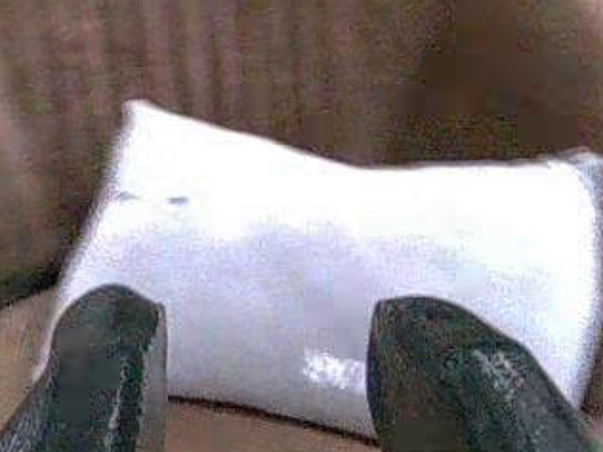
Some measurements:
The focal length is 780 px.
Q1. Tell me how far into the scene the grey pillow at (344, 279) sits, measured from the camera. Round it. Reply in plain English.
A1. 21 inches, roughly.

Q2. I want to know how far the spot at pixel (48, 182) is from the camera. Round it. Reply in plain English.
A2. Roughly 28 inches from the viewpoint.

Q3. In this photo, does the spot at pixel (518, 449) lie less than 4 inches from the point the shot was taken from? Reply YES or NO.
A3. YES

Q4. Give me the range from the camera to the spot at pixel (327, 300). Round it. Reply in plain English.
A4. 21 inches.

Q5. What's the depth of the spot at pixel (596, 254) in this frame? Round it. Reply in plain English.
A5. Looks like 22 inches.

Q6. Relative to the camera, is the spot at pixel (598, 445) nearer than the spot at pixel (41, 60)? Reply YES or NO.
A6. YES

